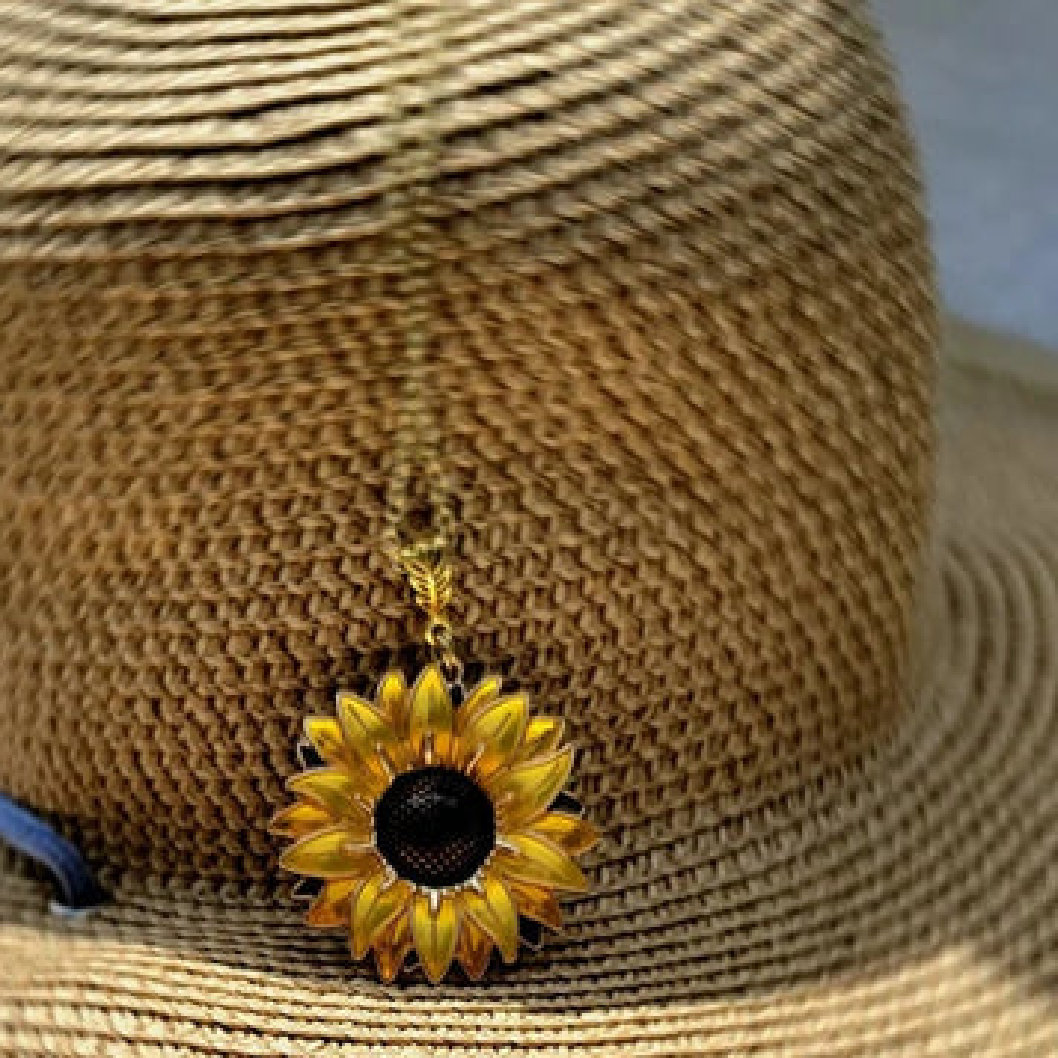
From this photo, how wide is the yellow flower petal at (432, 714)? Tell me briefly. Around 0.5cm across.
Guess how far the dark brown flower center is from the lens. Answer in a sentence. It's roughly 43.0cm from the lens.
Tell me the width of the dark brown flower center in the real world. Tell me briefly. roughly 1.5cm
The yellow flower petal at (432, 714) to the necklace at (432, 747), how far? Answer in a sentence. It's about 0.5cm.
How big is the yellow flower petal at (432, 714) along its longest side? Answer in a sentence. I'd put the yellow flower petal at (432, 714) at 1.2cm.
